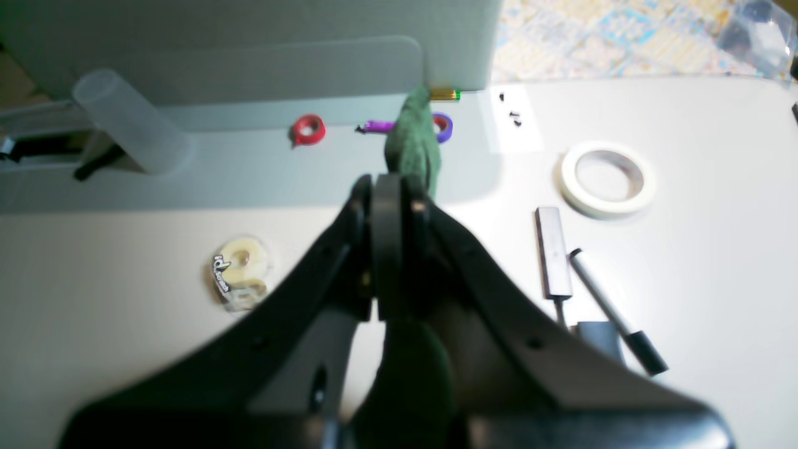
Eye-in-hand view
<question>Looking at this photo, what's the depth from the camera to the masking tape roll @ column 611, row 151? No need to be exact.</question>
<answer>19in</answer>
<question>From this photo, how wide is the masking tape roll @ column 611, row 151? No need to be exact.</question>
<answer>5in</answer>
